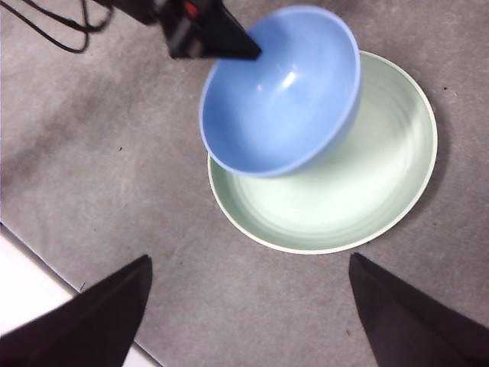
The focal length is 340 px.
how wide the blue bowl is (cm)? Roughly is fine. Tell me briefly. Best guess: 14 centimetres.
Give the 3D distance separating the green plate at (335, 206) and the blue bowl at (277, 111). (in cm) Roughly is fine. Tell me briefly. Approximately 10 centimetres.
